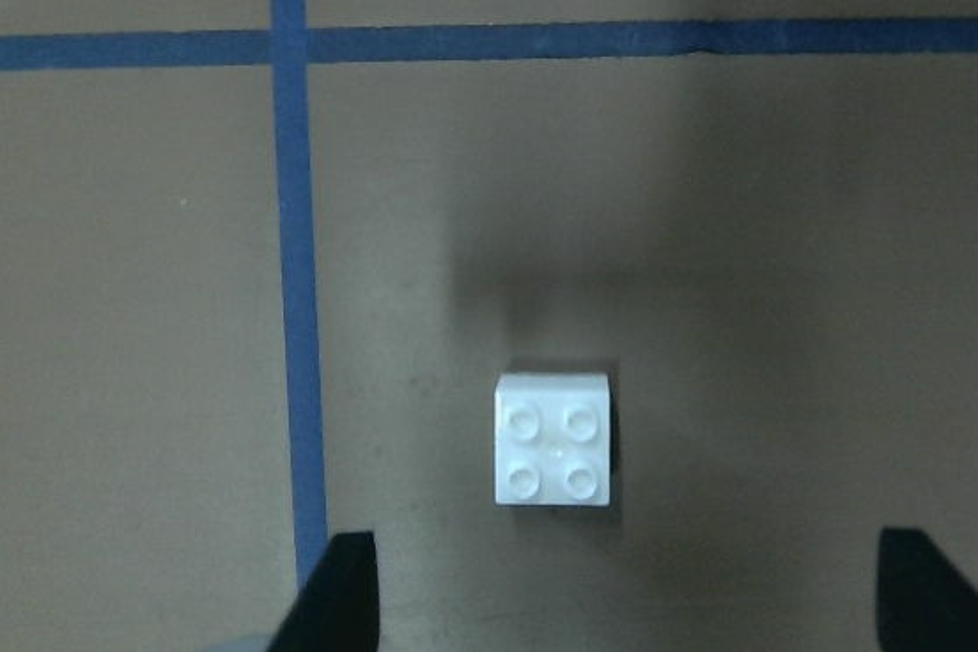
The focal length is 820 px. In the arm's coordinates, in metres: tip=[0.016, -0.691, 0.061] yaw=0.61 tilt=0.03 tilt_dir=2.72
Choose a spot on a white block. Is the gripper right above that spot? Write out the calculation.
White block: pixel (553, 417)
Going straight down, the gripper lands at: (618, 439)
Error right in the picture ≈ -0.017 m
Error up in the picture ≈ 0.007 m
Picture right, in the arm's axes = (cos(yaw), sin(yaw)) = (cos(0.61), sin(0.61)) = (0.820, 0.573)
Picture up, in the arm's axes = (-sin(yaw), cos(yaw)) = (-0.573, 0.820)
Move = error right × picture right + error up × picture up = -0.017 × (0.820, 0.573) + 0.007 × (-0.573, 0.820) = (-0.018, -0.004) m
Target = tip + move = (0.016, -0.691) + (-0.018, -0.004) = (-0.002, -0.695) m
Distance to move = √((-0.018)² + (-0.004)²) = 0.018 m
Lined up (within 0.02 m)? 0.018 < 0.02, so yes
